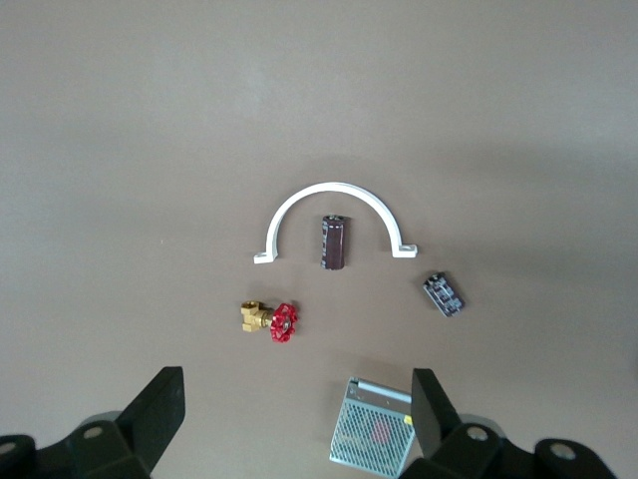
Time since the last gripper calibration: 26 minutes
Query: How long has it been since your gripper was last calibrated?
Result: 26 minutes
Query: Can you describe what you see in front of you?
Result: I see a plain grey surface holding a white arch, two small dark cylinders, a valve with a red handwheel and a box with a perforated cover, with my black gripper fingers at the bottom.
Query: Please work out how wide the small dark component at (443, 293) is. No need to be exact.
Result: 3 centimeters.
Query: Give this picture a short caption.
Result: Assorted hardware parts on a grey surface
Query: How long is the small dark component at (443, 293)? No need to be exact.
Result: 5 centimeters.
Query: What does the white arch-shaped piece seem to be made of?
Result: It looks like it is made of plastic.
